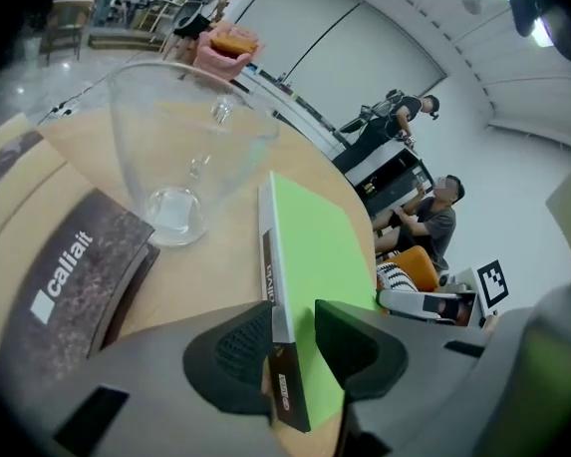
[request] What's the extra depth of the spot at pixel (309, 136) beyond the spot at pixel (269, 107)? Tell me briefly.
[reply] by 0.58 m
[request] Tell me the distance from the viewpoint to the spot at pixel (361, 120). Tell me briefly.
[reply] I'd estimate 1.50 m.
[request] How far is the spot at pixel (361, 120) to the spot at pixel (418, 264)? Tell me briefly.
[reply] Straight line: 1.76 m.
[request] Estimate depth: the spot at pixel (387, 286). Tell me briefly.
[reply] The spot at pixel (387, 286) sits about 0.77 m away.
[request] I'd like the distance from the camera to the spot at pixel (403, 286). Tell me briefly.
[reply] It's 0.71 m away.
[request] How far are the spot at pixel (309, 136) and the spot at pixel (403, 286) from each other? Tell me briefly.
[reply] approx 2.64 m
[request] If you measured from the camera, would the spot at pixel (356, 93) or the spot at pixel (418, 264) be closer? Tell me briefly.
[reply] Pretty sure it's the spot at pixel (418, 264).
